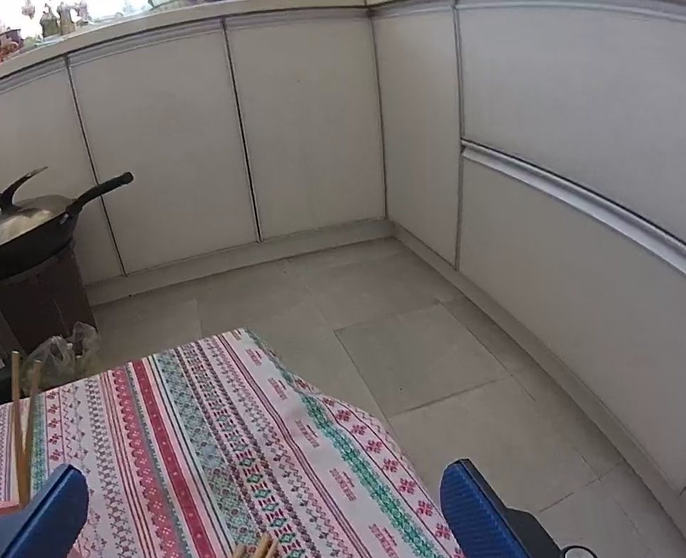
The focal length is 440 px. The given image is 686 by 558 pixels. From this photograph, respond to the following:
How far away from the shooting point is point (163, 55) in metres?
0.935

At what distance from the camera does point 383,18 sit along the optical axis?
1034mm

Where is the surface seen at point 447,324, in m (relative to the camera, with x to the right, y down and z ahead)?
(0.251, 0.102, 1.025)

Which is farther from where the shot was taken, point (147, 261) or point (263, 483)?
point (147, 261)

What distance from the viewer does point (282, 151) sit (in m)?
1.170

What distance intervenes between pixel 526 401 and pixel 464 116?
1.935ft

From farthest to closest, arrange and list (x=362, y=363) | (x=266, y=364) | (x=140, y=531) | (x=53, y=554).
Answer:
(x=362, y=363) > (x=266, y=364) > (x=140, y=531) > (x=53, y=554)

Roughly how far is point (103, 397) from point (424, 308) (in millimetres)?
802

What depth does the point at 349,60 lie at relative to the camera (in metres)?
1.115

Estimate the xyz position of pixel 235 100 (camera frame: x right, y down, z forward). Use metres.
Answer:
(-0.259, -0.472, 1.057)

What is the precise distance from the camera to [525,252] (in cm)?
80.9

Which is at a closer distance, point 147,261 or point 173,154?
point 173,154

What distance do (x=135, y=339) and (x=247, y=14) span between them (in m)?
0.894

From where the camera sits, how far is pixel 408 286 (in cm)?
118.5

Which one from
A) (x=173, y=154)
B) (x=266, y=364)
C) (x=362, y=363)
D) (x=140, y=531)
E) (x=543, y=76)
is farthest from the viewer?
(x=173, y=154)

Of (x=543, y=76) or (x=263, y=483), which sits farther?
(x=543, y=76)

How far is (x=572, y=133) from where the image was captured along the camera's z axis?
24.17 inches

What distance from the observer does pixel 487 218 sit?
90.2 centimetres

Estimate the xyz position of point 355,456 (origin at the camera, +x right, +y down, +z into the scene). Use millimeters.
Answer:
(15, 166, 395)

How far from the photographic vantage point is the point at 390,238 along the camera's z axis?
1.418 metres

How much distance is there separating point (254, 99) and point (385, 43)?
386mm

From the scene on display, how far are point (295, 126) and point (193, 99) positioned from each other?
0.281 metres

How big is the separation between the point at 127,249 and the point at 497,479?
1063mm
